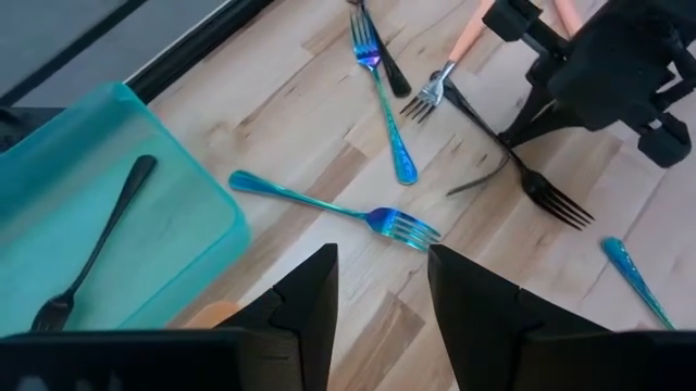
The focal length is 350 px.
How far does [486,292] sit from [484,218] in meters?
0.266

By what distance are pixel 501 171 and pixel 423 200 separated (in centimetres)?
8.2

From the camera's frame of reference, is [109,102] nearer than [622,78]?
No

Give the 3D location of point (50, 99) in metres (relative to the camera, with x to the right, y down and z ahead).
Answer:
(-1.258, -0.416, 1.455)

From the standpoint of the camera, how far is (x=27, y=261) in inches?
12.72

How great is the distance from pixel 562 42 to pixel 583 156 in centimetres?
12.0

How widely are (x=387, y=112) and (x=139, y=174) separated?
254mm

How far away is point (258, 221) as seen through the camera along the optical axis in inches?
12.95

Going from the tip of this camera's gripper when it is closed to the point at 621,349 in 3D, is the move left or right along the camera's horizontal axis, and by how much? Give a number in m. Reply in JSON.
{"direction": "right", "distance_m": 0.020}

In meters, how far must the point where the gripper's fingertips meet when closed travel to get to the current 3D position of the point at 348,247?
0.209

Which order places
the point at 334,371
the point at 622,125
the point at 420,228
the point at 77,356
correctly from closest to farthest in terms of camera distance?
the point at 77,356, the point at 334,371, the point at 420,228, the point at 622,125

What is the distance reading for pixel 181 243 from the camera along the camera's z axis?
0.324m

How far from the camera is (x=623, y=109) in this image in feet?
0.735

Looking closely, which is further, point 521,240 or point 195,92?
point 195,92

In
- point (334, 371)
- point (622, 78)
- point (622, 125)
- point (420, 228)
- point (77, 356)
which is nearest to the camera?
point (77, 356)

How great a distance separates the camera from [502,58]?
0.381 meters

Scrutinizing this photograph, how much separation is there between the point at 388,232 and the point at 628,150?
0.251 m

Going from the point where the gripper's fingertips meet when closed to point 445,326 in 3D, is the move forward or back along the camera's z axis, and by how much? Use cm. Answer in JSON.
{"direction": "back", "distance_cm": 1.8}

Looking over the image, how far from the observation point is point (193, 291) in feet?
0.963

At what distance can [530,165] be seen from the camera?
337 mm

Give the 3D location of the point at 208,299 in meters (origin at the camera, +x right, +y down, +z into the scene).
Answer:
(-0.125, 0.088, 0.306)

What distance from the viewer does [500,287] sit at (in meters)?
0.075

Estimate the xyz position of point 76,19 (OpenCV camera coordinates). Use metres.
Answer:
(-1.258, -0.824, 1.594)

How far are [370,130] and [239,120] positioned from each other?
13.7 cm

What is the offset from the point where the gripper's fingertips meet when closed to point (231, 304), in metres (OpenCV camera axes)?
(-0.097, 0.057, 0.144)

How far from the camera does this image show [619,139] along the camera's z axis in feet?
1.124

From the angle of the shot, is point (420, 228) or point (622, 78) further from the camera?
point (420, 228)
